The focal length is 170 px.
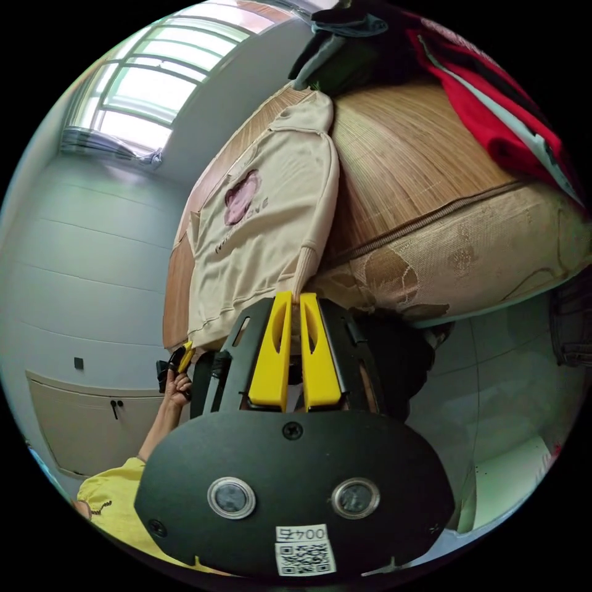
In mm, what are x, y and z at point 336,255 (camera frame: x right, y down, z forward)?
(50, -57, 209)

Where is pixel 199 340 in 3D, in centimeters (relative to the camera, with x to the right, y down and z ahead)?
(-27.6, 11.2, 43.5)

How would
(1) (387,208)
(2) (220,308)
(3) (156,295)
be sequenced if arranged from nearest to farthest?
(1) (387,208)
(2) (220,308)
(3) (156,295)

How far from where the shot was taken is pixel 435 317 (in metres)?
0.186

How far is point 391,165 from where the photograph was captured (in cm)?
16.8

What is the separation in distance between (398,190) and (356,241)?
0.086 meters

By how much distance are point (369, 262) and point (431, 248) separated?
0.236 ft

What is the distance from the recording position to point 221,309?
36.7 centimetres

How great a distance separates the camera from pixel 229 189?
50.6cm

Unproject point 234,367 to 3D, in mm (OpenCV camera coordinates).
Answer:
(-28, 30, 70)

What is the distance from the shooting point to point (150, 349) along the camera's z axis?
1230mm

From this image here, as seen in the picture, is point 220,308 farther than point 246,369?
Yes

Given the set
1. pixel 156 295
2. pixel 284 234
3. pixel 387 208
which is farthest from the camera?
pixel 156 295

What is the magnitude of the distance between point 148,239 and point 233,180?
161.7 centimetres

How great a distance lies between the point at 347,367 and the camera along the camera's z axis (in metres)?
0.070

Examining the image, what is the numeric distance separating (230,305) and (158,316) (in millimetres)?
1613

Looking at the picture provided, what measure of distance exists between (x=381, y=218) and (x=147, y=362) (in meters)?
1.908

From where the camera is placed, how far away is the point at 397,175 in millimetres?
162

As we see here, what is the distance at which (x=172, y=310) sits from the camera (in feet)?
2.543

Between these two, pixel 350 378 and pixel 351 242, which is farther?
pixel 351 242

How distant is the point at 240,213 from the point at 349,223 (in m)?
0.325

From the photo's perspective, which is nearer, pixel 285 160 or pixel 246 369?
pixel 246 369

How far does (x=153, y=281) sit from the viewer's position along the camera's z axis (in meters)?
1.397
